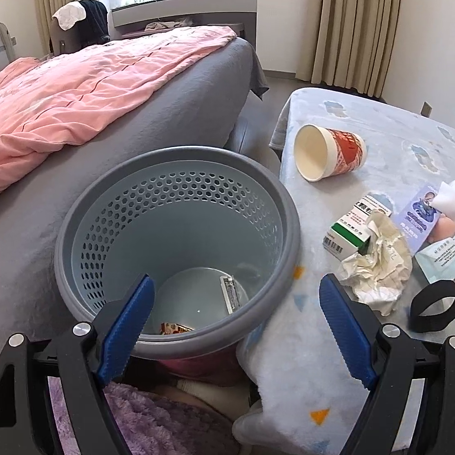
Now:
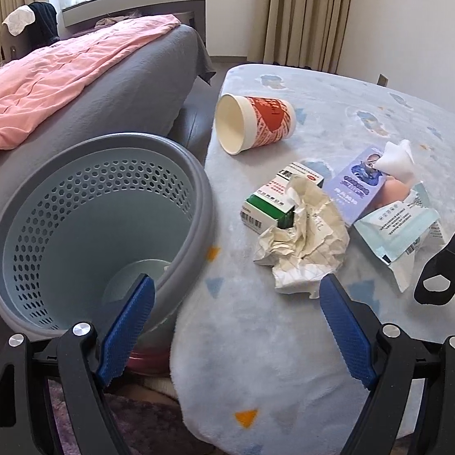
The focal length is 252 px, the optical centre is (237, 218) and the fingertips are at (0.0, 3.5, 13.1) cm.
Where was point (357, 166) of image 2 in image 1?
[417, 203]
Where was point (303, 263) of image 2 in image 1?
[378, 286]
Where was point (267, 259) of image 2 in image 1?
[347, 281]
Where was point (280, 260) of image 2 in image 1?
[360, 282]
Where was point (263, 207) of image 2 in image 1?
[345, 235]
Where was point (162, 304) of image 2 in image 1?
[260, 316]
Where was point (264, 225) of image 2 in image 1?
[345, 251]
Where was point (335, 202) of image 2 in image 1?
[404, 236]
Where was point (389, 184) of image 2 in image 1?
[442, 221]
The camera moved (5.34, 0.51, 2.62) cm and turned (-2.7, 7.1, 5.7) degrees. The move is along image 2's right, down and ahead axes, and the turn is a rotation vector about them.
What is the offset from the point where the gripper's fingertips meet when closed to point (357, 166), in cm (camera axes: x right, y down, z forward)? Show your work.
Same point in image 1: (417, 203)
Lens distortion: too large to triangulate
Depth ~ 24.6 cm
Right of the camera ~ 13.0 cm
Down from the camera ~ -5.6 cm
Offset = (right, down, depth) - fingertips = (13.0, -5.6, 24.6) - (0.0, 3.5, 13.1) = (13.0, -9.1, 11.5) cm
Would the fingertips close on that exact spot? no
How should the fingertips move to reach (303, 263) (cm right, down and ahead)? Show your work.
Same point in image 1: (378, 286)
Lens distortion: too large to triangulate
Depth ~ 17.1 cm
Right of the camera ~ 4.7 cm
Down from the camera ~ 3.2 cm
Offset = (right, down, depth) - fingertips = (4.7, 3.2, 17.1) - (0.0, 3.5, 13.1) = (4.7, -0.3, 4.0) cm
Would the fingertips close on that exact spot? no
